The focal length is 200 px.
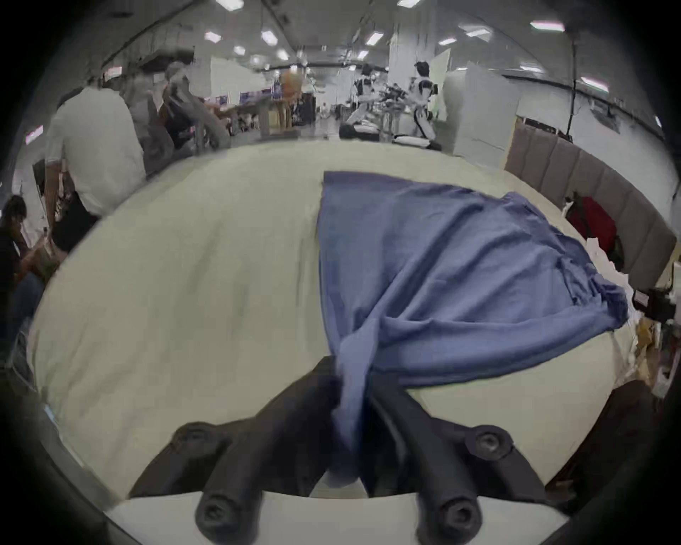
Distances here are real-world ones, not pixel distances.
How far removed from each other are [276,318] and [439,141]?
153.13 inches

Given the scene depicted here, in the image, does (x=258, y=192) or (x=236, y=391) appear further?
(x=258, y=192)

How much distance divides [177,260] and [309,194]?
24.9cm

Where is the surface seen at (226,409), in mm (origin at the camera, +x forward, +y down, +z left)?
(109, 99, 83)

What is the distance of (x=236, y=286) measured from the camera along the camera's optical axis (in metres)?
0.189

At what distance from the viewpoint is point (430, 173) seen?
0.517m

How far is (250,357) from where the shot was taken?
14.1cm

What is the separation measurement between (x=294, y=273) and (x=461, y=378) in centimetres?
18.4

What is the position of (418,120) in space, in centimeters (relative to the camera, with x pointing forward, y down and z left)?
(219.2, -216.2, -109.6)

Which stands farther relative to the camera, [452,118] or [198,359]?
[452,118]

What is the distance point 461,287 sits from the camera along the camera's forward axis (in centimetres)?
20.2

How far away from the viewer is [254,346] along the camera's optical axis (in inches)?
5.80

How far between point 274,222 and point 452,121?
351.6 cm

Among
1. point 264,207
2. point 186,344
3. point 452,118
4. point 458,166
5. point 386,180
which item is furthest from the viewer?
point 452,118

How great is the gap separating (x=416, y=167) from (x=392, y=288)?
0.542 metres

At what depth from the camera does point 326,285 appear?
189 millimetres

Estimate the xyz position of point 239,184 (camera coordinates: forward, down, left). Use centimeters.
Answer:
(40.3, -20.5, 23.4)

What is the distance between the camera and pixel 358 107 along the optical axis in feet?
8.857

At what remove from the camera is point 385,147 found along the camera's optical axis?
30.57 inches

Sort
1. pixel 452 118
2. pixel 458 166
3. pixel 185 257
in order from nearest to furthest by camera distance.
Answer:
pixel 185 257 < pixel 458 166 < pixel 452 118

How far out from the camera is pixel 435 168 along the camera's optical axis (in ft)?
1.880

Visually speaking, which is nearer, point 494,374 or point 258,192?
point 494,374

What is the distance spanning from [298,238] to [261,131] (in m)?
1.012
